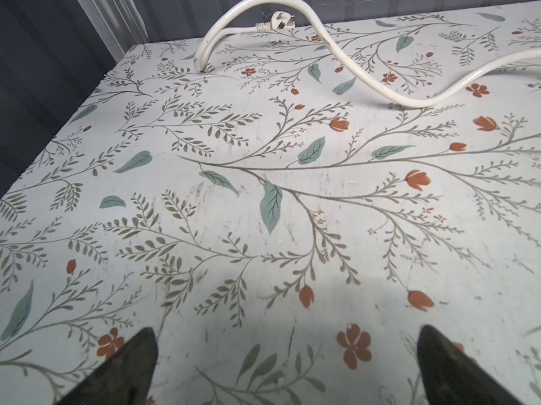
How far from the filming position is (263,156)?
0.673ft

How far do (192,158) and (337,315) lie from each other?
157 millimetres

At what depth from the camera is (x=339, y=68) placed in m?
0.25

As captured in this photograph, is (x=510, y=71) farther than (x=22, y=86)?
No

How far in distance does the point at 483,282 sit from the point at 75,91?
44.7 cm

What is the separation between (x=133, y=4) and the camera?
0.38m

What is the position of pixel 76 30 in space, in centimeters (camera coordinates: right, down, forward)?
(-24.5, -20.7, 34.3)

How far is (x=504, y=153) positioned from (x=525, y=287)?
0.288 feet

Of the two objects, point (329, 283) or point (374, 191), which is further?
point (374, 191)

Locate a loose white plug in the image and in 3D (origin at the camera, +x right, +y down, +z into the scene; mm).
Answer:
(281,22), at (15, -215, 325)

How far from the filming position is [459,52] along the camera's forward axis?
233mm

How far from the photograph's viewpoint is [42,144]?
30.6cm

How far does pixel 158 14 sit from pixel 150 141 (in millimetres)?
256

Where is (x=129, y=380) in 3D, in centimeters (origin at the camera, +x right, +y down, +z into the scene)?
(-4.2, 5.0, 8.4)

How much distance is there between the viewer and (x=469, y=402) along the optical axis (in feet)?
0.22

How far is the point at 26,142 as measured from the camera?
11.48 inches

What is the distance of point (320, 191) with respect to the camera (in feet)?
0.58

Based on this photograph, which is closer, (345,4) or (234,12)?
(234,12)
